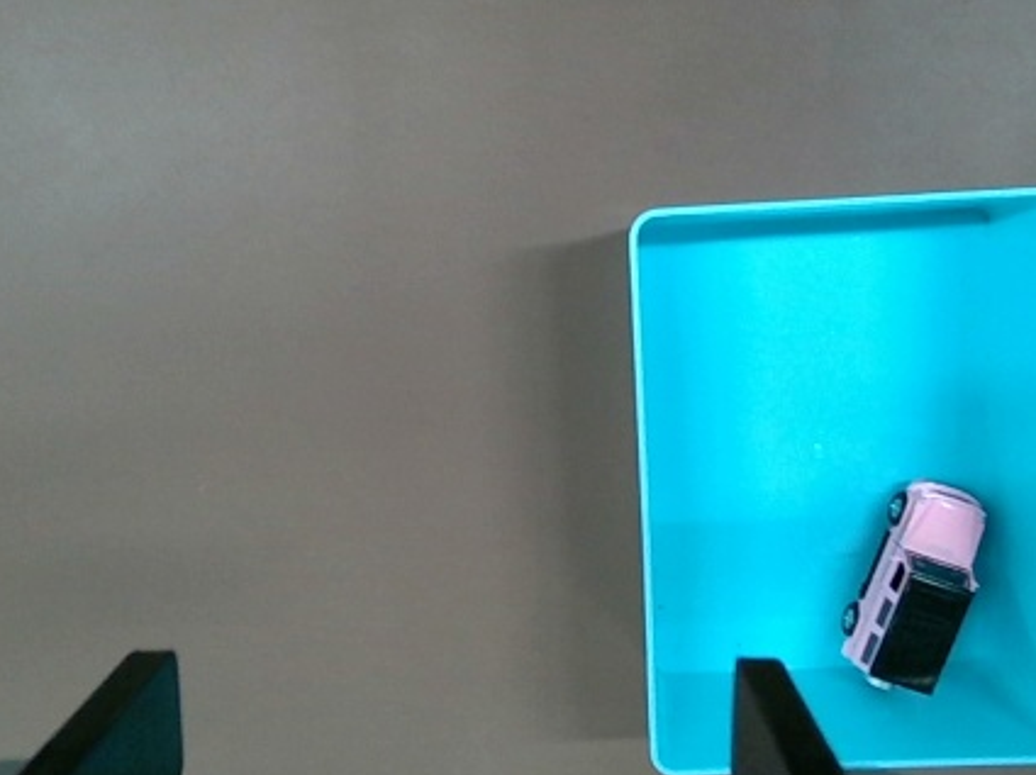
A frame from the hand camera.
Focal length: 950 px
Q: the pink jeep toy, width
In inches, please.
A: 2.2
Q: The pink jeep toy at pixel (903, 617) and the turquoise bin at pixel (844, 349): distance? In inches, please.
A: 6.0
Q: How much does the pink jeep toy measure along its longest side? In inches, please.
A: 4.7
